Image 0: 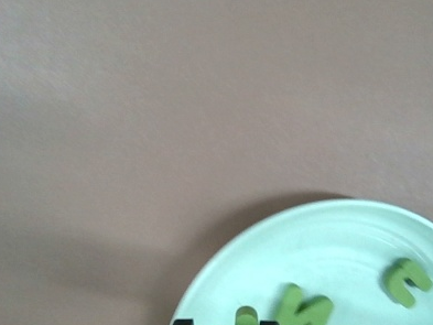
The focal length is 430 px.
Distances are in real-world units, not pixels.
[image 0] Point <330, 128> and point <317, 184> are three centimetres apart.
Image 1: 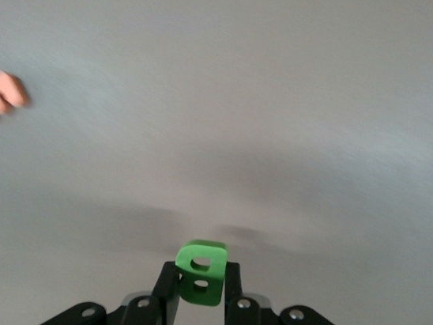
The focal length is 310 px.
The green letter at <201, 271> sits fourteen centimetres from the camera.
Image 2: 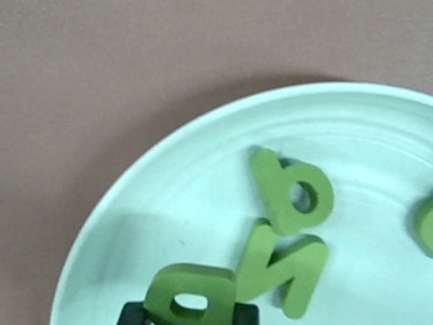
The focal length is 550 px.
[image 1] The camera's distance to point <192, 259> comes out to fifteen centimetres.
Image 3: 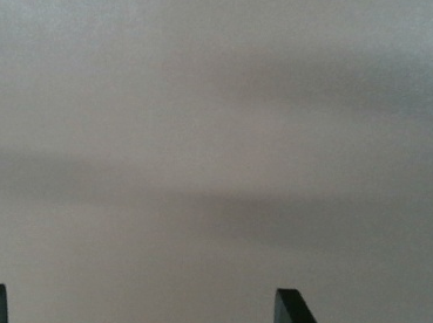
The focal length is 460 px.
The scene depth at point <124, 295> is thirty-one centimetres.
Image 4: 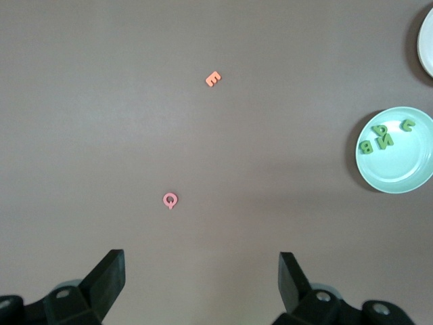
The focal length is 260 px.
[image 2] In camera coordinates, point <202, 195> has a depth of twenty centimetres.
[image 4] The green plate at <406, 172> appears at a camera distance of sixty-two centimetres.
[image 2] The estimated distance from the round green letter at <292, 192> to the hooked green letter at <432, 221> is five centimetres.
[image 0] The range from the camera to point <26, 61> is twenty-four centimetres.
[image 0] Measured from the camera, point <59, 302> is twenty-four centimetres away.
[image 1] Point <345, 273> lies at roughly twenty-one centimetres from the camera.
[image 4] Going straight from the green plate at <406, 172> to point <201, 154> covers forty-nine centimetres.
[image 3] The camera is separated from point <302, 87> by twenty-eight centimetres.
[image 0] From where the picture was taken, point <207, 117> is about twenty-four centimetres away.
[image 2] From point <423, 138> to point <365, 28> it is five centimetres.
